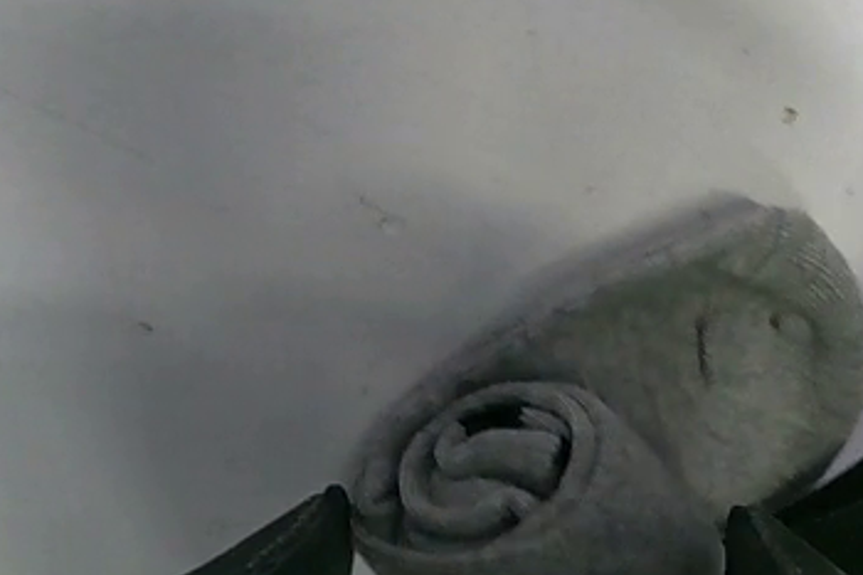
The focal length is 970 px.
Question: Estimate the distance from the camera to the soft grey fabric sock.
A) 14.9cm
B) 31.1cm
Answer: A

